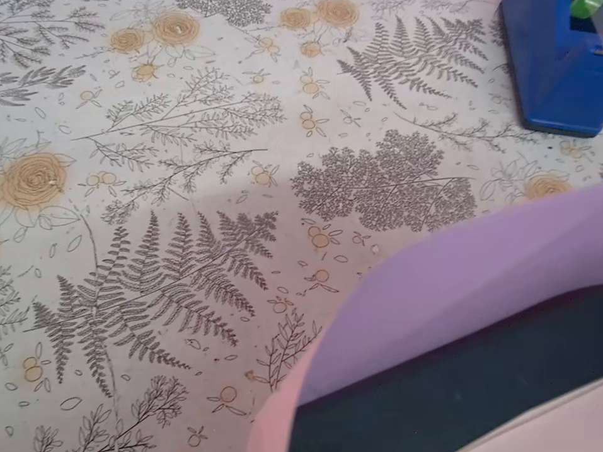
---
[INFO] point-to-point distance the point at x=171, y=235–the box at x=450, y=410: 206 millimetres
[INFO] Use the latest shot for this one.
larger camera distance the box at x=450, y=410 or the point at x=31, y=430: the point at x=31, y=430
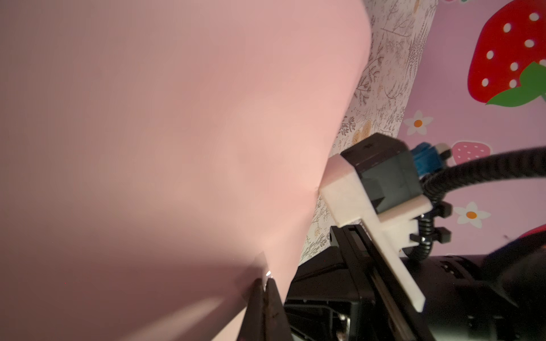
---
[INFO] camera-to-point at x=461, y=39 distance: 443 millimetres
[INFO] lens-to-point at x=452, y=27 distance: 448 millimetres
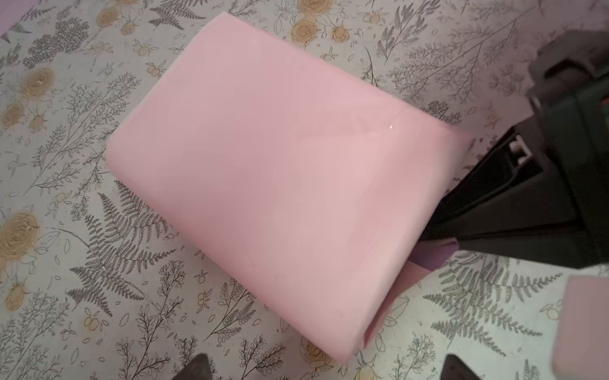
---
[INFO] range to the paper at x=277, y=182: 154 millimetres
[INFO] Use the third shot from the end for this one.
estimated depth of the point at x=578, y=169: 340 millimetres
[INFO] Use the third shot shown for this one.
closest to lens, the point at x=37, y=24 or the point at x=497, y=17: the point at x=497, y=17
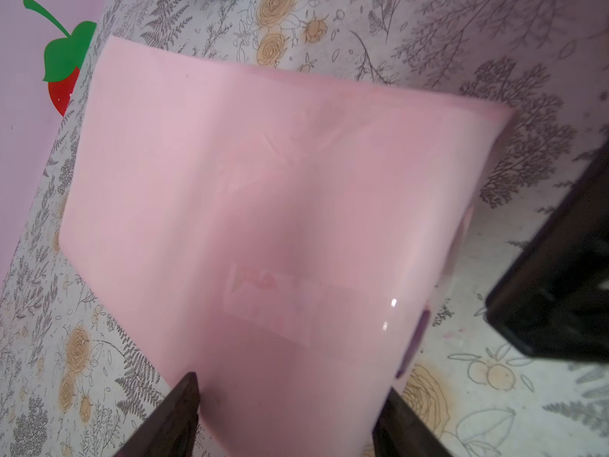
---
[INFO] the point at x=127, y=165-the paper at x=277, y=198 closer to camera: the paper at x=277, y=198
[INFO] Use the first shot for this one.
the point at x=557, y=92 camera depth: 327 millimetres
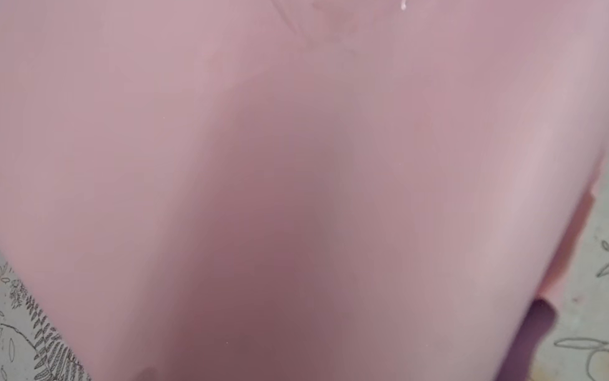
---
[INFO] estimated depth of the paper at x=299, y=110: 86 millimetres
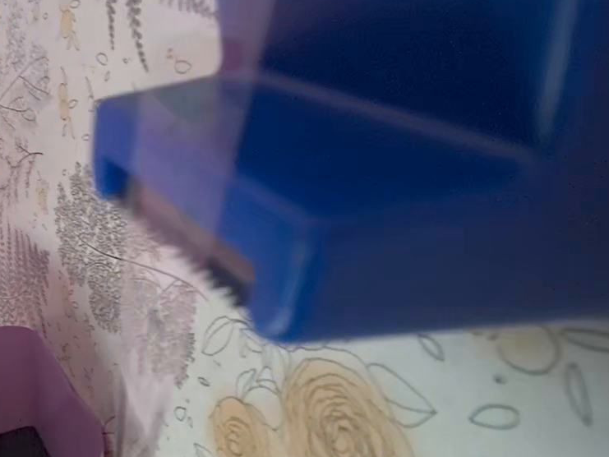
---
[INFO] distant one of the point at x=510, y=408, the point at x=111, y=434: the point at x=111, y=434
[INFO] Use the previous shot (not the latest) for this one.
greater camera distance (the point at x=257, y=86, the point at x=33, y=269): the point at x=33, y=269
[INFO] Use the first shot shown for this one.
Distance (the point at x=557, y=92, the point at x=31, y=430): 397 millimetres
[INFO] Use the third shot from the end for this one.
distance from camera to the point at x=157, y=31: 298 millimetres
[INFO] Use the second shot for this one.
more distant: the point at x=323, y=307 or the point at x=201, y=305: the point at x=323, y=307
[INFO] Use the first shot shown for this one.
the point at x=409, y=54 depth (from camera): 387 millimetres
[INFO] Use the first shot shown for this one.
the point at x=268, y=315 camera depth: 253 millimetres
